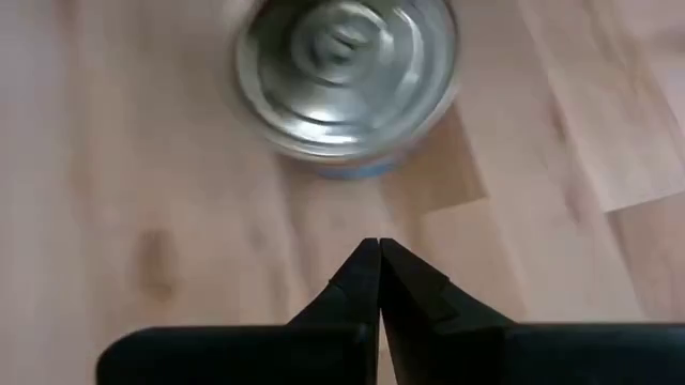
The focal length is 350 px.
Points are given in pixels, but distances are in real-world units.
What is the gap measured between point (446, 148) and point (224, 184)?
10.5 centimetres

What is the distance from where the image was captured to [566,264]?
0.472 ft

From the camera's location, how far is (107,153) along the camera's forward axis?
17.2 cm

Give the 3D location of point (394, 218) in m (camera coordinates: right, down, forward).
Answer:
(0.019, 0.011, 0.154)

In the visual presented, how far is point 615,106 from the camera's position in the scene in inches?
6.09

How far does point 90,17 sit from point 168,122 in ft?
0.270

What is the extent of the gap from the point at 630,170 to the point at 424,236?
0.308 feet

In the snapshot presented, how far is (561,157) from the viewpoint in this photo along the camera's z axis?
0.152 m

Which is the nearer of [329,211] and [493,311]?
[493,311]

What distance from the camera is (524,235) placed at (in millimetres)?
147

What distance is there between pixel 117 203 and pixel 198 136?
0.166 feet

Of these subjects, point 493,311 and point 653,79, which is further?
point 653,79

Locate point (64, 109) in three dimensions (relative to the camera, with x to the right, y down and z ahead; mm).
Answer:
(-149, -44, 179)

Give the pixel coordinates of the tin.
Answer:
(348, 76)

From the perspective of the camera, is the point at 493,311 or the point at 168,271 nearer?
the point at 493,311

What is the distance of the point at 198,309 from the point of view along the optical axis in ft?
0.502

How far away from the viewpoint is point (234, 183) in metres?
0.163

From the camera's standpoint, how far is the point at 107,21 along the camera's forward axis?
18.7 cm
